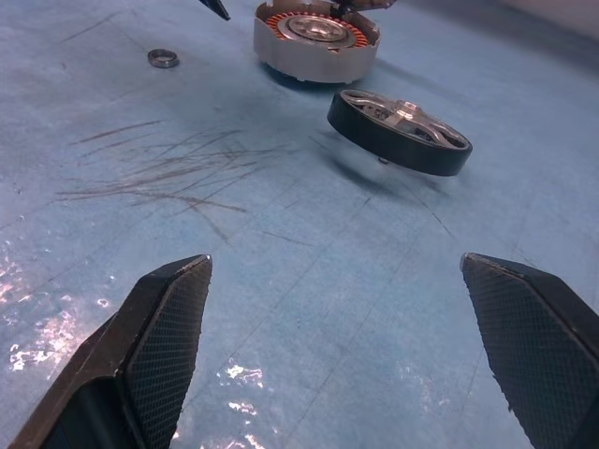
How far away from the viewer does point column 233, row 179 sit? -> 7.7 inches
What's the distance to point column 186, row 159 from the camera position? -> 7.8 inches
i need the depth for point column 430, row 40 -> 15.5 inches
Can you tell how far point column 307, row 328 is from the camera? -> 5.8 inches
